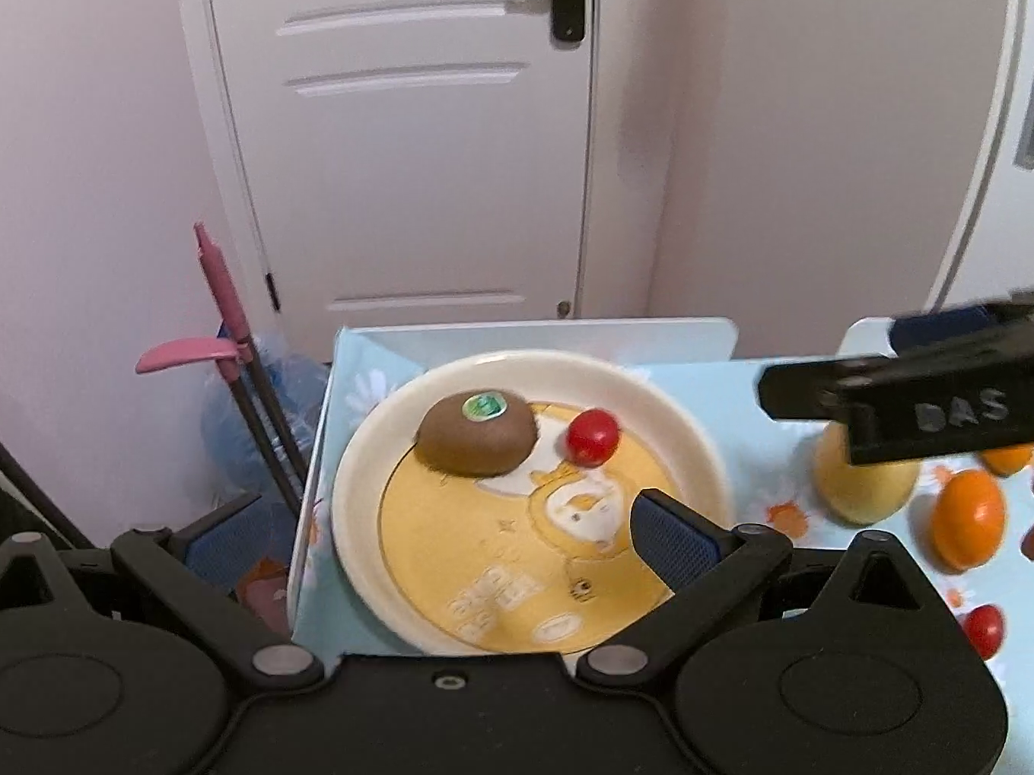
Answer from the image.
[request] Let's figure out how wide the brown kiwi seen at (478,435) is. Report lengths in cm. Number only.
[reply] 6.5
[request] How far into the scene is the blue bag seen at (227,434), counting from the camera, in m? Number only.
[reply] 0.898
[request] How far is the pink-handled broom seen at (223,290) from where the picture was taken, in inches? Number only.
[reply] 17.4
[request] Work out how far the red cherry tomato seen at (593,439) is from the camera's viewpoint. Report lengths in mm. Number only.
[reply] 299
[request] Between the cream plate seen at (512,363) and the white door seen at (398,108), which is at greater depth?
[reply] white door
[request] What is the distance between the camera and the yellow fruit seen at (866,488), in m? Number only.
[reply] 0.244
